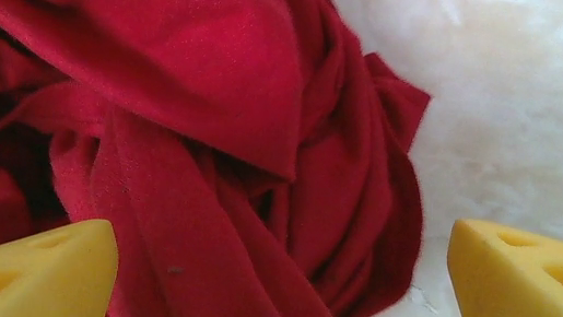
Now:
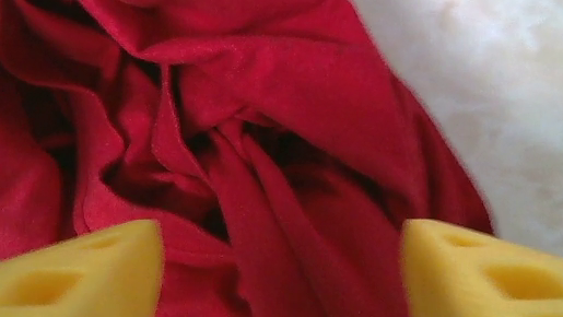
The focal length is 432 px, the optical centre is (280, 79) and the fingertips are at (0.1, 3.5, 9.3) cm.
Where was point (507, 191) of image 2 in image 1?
[438, 169]
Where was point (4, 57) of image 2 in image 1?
out of view
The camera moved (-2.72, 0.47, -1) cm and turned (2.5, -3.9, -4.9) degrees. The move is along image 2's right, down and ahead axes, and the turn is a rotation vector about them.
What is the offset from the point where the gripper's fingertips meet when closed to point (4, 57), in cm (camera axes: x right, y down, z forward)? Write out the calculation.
In image 1: out of view, so can't triangulate
Depth by eye: about 15.7 cm
Right of the camera = (x - centre x) * depth / focal length = (4 - 280) * 15.7 / 432 = -10.0 cm
Down from the camera = (y - centre y) * depth / focal length = (57 - 79) * 15.7 / 432 = -0.8 cm
Offset = (right, down, depth) - fingertips = (-10.0, -0.8, 15.7) - (0.1, 3.5, 9.3) = (-10.1, -4.3, 6.4) cm
Between the fingers? no
